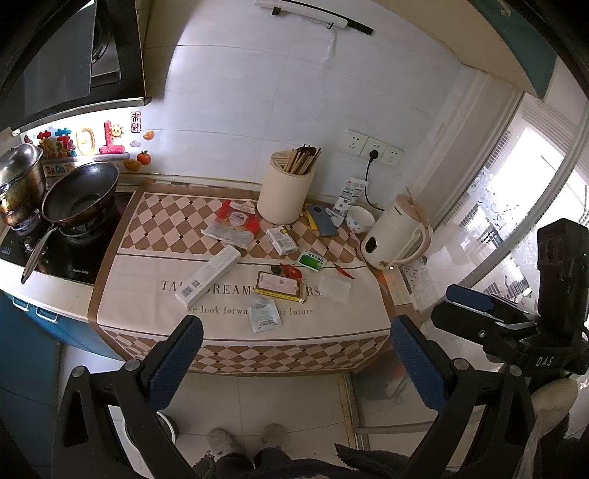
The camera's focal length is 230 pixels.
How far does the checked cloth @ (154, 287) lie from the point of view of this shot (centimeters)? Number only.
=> 47.6
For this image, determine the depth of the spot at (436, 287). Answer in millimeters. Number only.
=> 764
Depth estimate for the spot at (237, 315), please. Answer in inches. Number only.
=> 20.6
